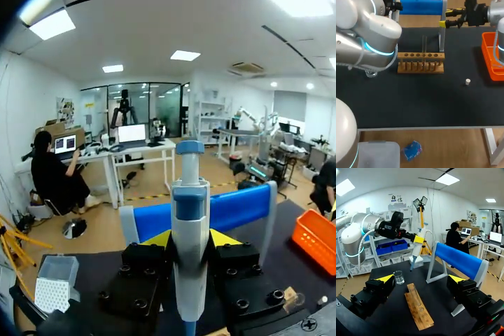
- depth separation the surface at <306, 192> to the surface at <201, 128>: 2.60 meters
- closer to camera (the surface at <146, 112> vs the surface at <287, 252>): The surface at <287, 252>
- deeper object, the surface at <212, 185> vs the surface at <266, 91>: The surface at <266, 91>
- the surface at <281, 246> camera distance: 0.35 meters
- the surface at <287, 252> / the surface at <281, 246> distance: 0.04 meters
